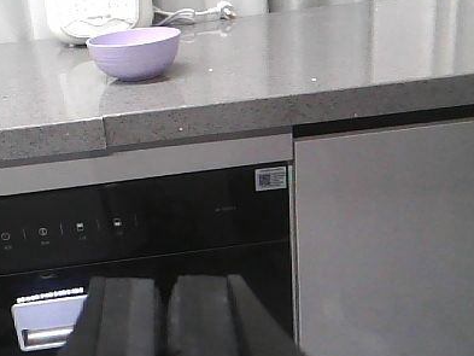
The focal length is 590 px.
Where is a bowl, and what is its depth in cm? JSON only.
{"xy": [136, 53], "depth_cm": 78.8}
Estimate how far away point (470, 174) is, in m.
0.761
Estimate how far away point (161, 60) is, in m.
0.812
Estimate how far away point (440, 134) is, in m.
0.738
